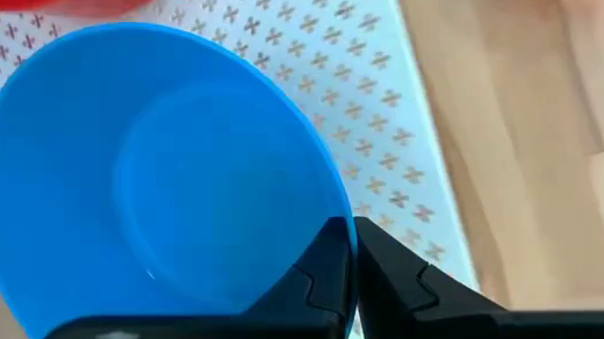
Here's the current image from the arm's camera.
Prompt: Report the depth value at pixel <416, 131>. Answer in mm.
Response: Around 149 mm

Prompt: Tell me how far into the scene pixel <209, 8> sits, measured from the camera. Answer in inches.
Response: Around 6.7 in

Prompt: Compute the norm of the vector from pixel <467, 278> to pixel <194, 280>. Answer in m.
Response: Around 0.108 m

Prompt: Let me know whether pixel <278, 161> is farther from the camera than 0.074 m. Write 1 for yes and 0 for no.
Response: 1

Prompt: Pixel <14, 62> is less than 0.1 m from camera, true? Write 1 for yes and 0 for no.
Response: 0

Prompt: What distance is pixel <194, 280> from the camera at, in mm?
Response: Around 149 mm

